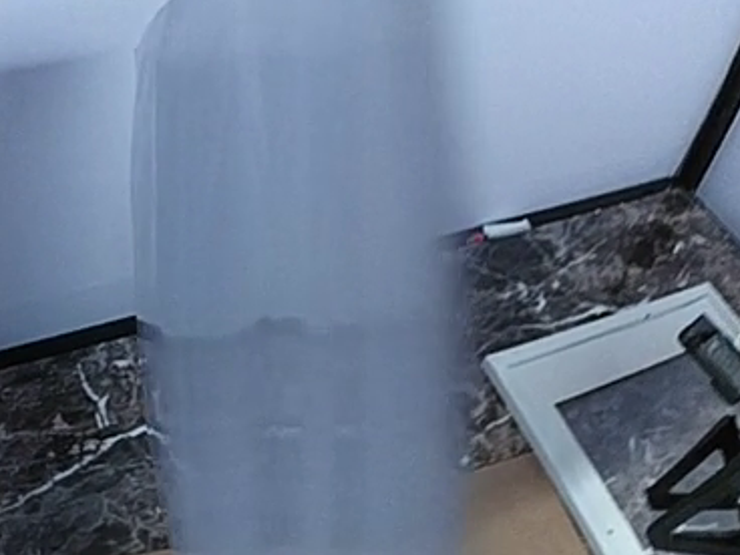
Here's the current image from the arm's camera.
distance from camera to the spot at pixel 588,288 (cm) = 74.3
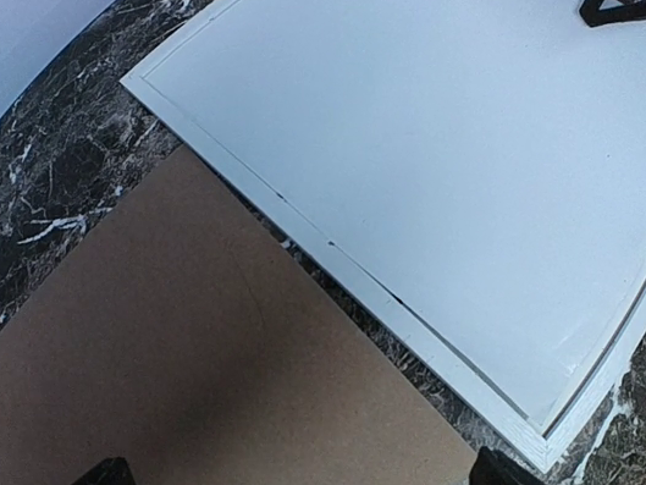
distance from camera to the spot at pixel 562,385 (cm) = 21.6
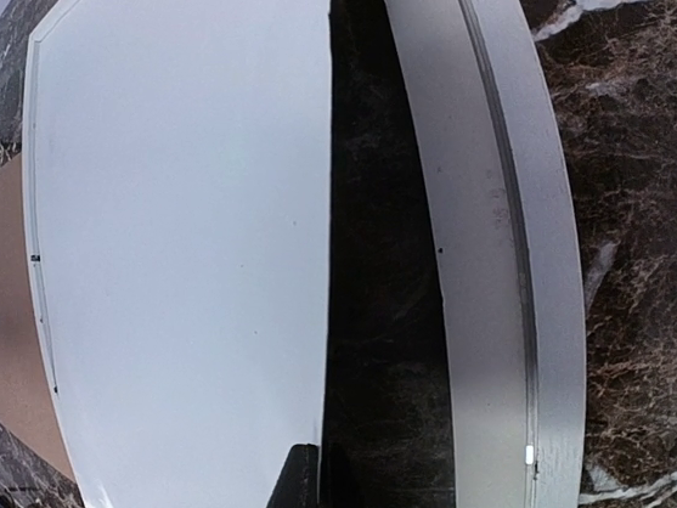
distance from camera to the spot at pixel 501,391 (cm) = 12.1
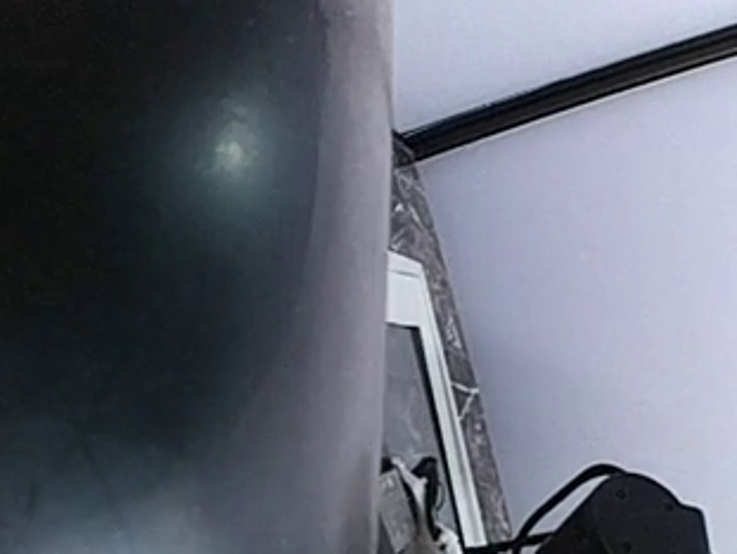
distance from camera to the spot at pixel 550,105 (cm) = 97.2
